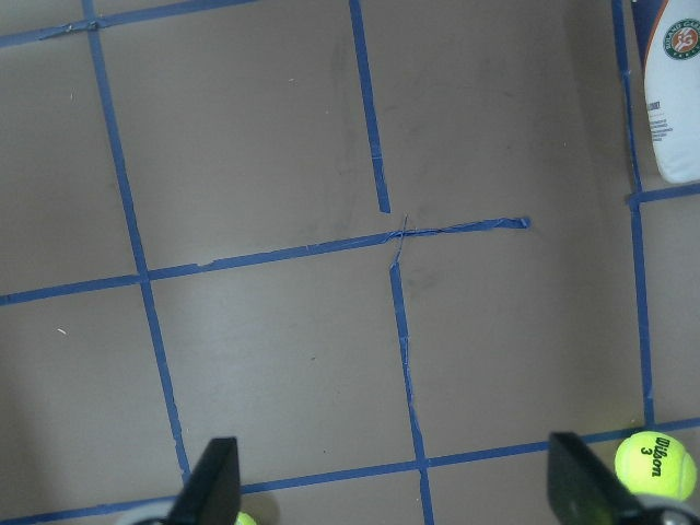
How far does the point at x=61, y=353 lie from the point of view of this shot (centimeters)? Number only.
51.1
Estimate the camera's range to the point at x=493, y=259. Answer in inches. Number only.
19.5
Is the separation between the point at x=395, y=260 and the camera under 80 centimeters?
Yes.
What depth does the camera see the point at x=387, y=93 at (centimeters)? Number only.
47.2
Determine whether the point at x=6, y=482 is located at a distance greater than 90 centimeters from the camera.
No.
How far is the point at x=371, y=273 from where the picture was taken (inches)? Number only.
19.6
